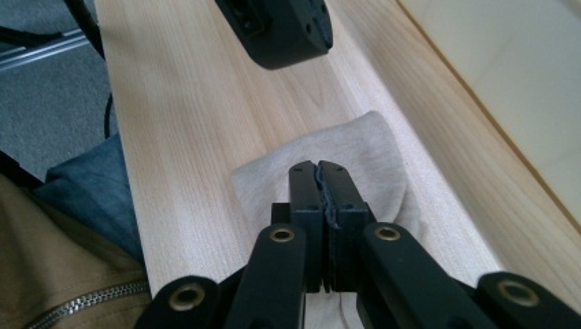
### How far off is the surface at column 502, row 47 from whoever took this picture (centimeters)? Use a full sentence.
The estimated depth of the surface at column 502, row 47 from the camera is 14.6 centimeters.

### If I'm looking through this camera, how far away is the surface at column 500, row 44 (centimeters)? Use a full sentence.
From where the picture was taken, the surface at column 500, row 44 is about 14.7 centimeters away.

### Would the surface at column 448, row 269 be farther from the viewpoint than the surface at column 376, row 111?
no

### Please report the distance between the lens and the surface at column 145, row 209. In centimeters, please. Use a full sentence.
The camera's distance to the surface at column 145, row 209 comes out to 16.9 centimeters.

### does the surface at column 235, row 165 sit further than 9 centimeters away from the lens
yes

### What depth does the camera see the surface at column 235, row 183 at (centimeters)? Use a full sentence.
The surface at column 235, row 183 lies at roughly 17.1 centimeters from the camera.

### In the actual world, the surface at column 448, row 269 is how far from the surface at column 145, row 209 (centimeters)? Use a full sentence.
The vector from the surface at column 448, row 269 to the surface at column 145, row 209 has a length of 16.5 centimeters.

